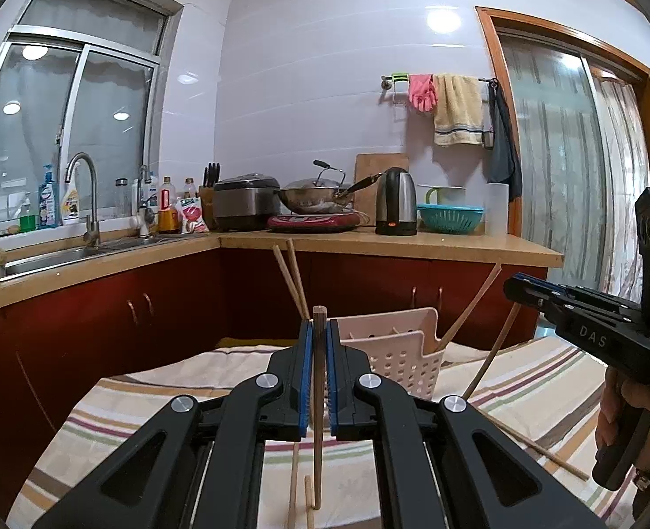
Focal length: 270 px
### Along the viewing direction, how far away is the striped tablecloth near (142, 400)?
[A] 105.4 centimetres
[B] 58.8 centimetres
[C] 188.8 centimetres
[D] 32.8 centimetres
D

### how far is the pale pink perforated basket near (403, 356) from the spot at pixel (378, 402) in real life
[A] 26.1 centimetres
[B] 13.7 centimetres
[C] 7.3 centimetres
A

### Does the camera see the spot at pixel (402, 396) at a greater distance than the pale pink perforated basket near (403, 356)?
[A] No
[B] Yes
A

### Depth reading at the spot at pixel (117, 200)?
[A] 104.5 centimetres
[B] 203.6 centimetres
A

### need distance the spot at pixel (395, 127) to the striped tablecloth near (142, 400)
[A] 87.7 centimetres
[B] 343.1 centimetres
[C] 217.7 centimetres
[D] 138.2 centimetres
D

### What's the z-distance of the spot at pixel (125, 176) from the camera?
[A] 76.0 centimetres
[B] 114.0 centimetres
B

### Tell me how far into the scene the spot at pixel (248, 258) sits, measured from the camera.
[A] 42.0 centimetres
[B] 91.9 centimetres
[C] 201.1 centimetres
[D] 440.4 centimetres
B

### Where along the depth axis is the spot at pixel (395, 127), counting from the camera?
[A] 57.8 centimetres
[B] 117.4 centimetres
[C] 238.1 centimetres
B

